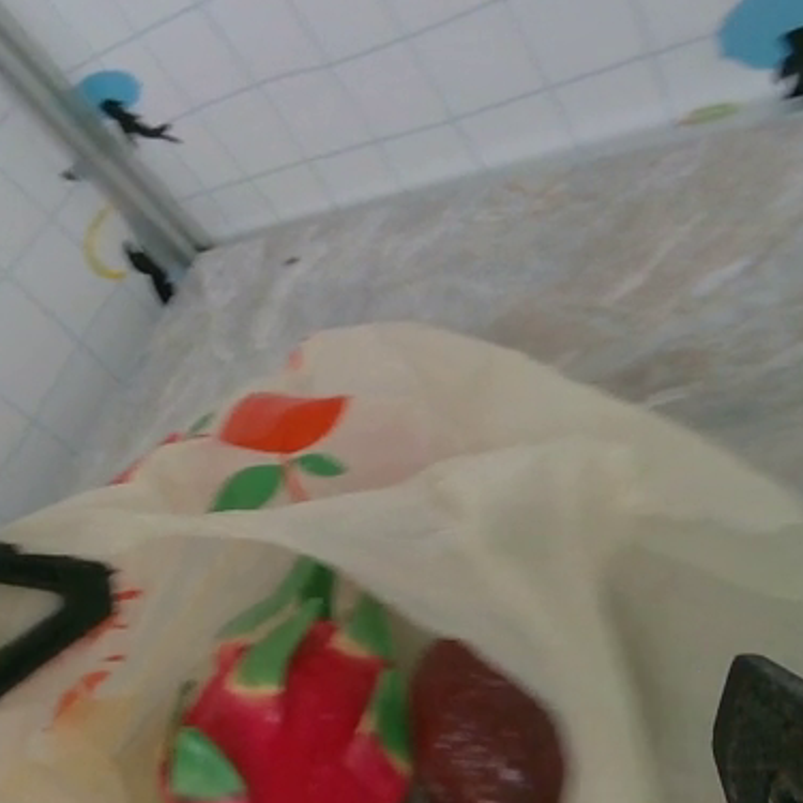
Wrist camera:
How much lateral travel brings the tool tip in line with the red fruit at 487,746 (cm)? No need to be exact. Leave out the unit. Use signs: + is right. 5
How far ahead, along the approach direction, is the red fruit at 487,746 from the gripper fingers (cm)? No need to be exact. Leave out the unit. 13
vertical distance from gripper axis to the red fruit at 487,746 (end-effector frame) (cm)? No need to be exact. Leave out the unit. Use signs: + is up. -15
